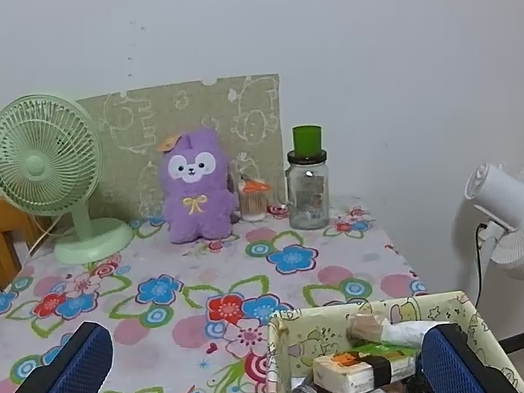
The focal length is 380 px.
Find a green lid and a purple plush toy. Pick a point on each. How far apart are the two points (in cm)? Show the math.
Green lid: at (307, 136), depth ≈ 64.4 cm
Purple plush toy: at (199, 202), depth ≈ 67.7 cm
Offset in the image plane ≈ 22.4 cm
Depth offset = 67.7 - 64.4 = 3.3 cm
Distance = sqrt(offset in the image plane^2 + depth offset^2) = sqrt(22.4^2 + 3.3^2) = 22.6 cm
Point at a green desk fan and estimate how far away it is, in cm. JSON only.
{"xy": [44, 144], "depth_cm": 51.0}
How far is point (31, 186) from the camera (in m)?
0.534
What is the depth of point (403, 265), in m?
0.568
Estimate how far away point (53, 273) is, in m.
0.619
